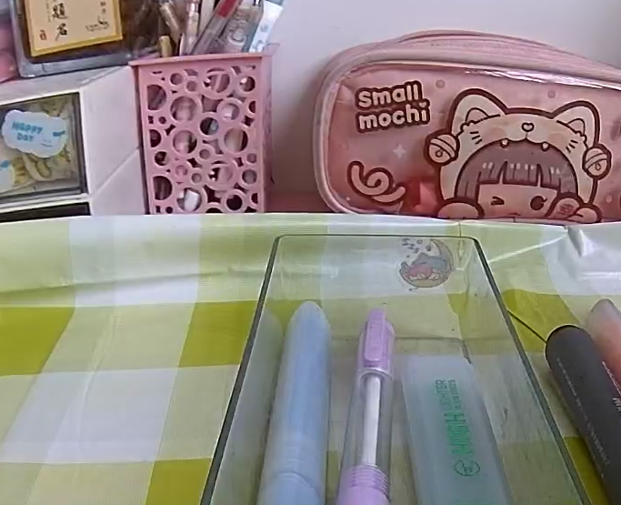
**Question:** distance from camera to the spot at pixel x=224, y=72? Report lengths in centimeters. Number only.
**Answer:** 36.8

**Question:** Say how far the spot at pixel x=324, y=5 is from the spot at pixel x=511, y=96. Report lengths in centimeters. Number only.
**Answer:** 14.4

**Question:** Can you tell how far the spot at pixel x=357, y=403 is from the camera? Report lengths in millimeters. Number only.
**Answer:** 203

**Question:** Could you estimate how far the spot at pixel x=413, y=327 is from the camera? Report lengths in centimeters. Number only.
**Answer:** 26.8

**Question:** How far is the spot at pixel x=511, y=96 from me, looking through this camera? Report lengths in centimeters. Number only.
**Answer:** 34.9

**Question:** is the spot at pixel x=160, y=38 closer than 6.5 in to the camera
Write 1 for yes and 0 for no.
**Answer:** 0

